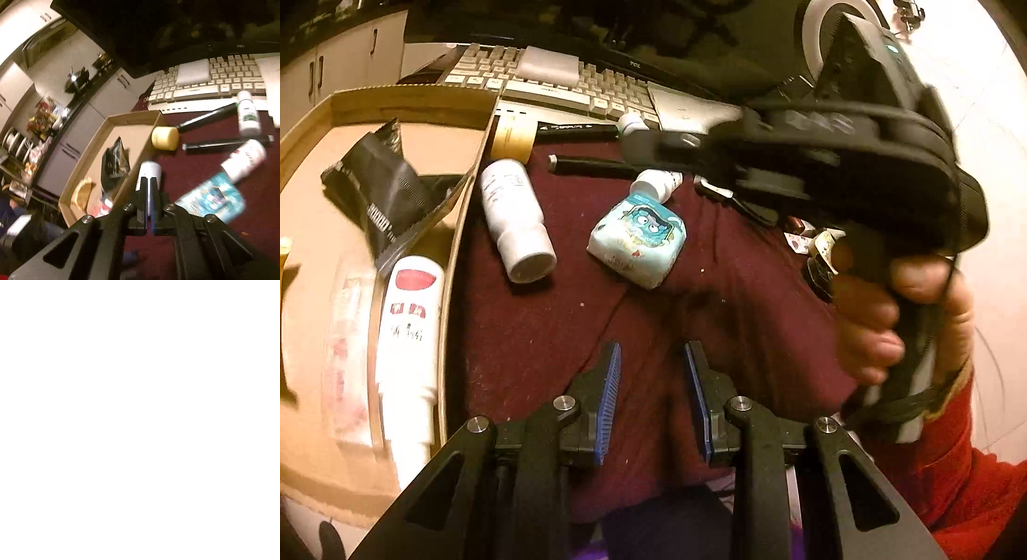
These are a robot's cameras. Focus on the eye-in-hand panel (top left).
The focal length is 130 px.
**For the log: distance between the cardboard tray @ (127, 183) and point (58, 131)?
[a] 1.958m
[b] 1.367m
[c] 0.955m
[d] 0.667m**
c

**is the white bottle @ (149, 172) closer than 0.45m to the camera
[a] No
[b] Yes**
b

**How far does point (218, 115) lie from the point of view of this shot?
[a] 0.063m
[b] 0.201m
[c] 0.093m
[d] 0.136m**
b

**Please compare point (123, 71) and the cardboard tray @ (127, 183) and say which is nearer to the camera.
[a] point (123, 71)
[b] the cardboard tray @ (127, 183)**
b

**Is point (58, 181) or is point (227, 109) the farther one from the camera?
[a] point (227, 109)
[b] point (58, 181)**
b

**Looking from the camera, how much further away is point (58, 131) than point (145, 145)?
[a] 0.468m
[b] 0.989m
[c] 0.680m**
c

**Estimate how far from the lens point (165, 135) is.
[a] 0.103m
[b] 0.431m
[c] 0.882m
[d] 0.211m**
d

